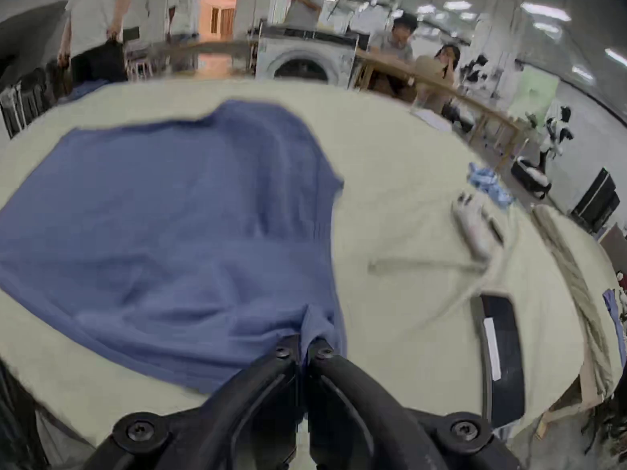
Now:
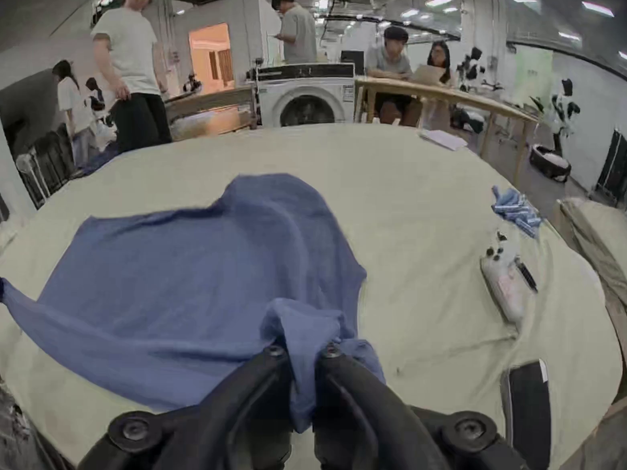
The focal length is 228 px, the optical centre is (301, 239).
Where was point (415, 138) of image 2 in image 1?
[404, 112]
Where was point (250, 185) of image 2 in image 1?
[241, 107]
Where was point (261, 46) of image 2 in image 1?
[267, 11]
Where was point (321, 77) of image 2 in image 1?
[323, 43]
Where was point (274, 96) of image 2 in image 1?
[273, 52]
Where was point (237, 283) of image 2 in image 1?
[218, 176]
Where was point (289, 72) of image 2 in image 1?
[292, 33]
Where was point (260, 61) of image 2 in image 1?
[264, 20]
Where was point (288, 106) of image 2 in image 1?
[284, 65]
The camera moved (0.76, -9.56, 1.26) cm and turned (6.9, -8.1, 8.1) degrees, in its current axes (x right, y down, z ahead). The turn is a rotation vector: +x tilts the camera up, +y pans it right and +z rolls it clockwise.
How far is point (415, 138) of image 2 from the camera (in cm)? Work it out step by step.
Same point in image 1: (404, 112)
Lens distortion: too large to triangulate
Estimated depth ≈ 74.3 cm
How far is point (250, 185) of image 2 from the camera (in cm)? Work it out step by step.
Same point in image 1: (241, 107)
Lens distortion: too large to triangulate
Estimated depth ≈ 40.9 cm
